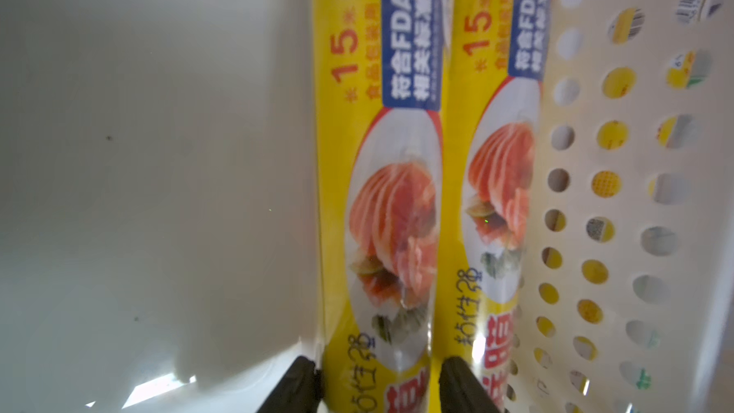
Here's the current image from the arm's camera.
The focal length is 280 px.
end effector aim correction toward the inner roll @ (387, 208) (m; positive means right and up) = 0.002, 0.061
